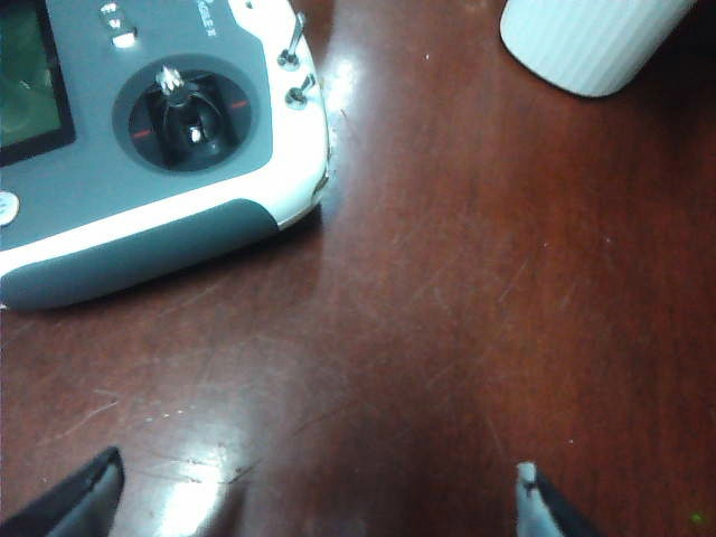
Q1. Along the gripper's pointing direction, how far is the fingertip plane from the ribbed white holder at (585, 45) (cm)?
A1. about 22.6 cm

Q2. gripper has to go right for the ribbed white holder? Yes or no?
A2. yes

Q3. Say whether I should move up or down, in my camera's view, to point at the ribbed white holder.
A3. up

